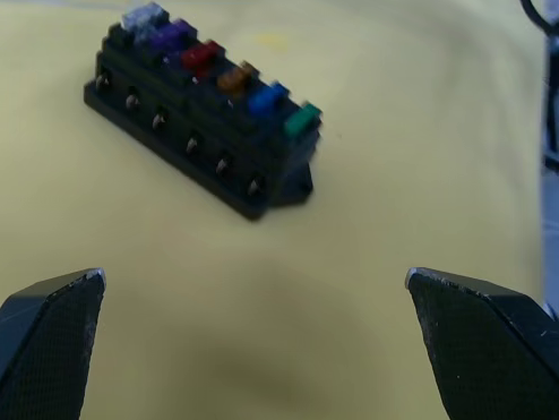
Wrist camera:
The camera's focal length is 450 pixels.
How long do you think the fuse box is, in millimetres? Use a full sentence. Lengthwise, the fuse box comes in at around 108 millimetres.
What width must the gripper clear to close on the fuse box, in millimetres? Use a full sentence. The span of the fuse box from edge to edge is 52 millimetres.
